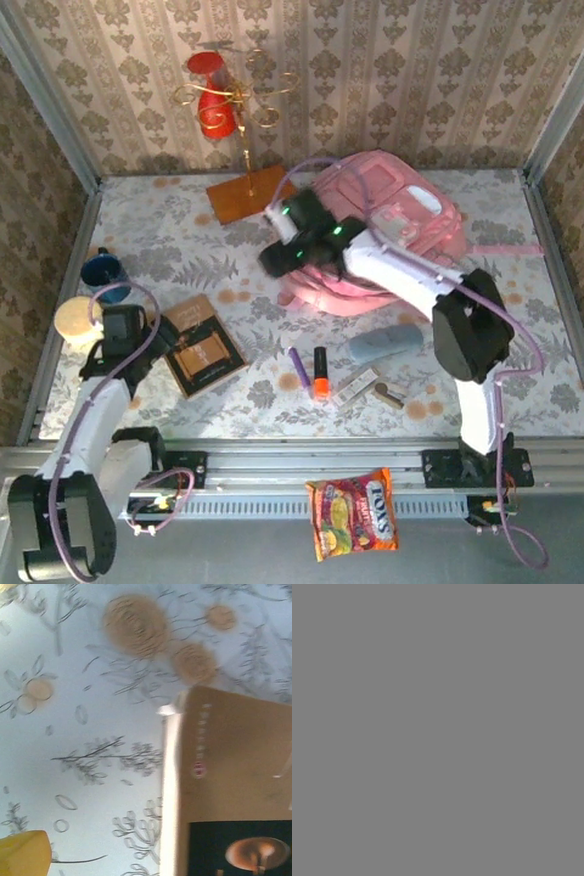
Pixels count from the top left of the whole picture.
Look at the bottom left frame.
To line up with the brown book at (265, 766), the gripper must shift right.
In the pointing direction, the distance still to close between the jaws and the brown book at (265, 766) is 0.051 meters.
